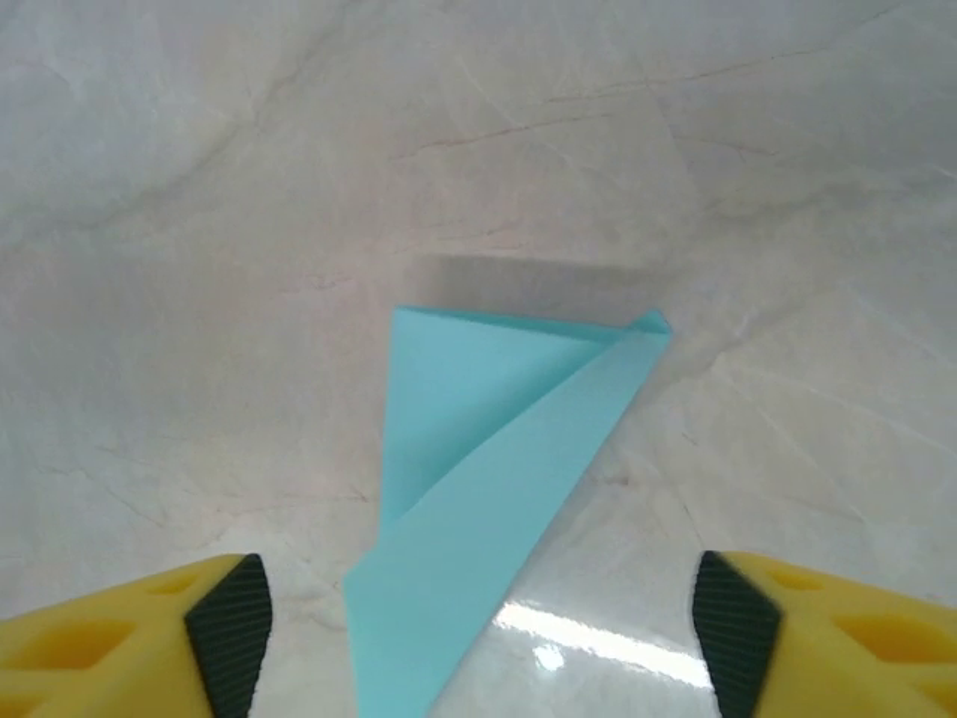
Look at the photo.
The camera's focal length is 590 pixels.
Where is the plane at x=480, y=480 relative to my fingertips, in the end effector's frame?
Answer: right: 0.1 centimetres, down: 4.4 centimetres and forward: 8.2 centimetres
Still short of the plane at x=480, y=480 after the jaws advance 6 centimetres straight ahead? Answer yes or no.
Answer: yes
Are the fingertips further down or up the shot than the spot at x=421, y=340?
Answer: down
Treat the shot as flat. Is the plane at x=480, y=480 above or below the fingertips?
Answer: above
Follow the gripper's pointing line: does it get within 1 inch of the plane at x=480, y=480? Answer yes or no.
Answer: no
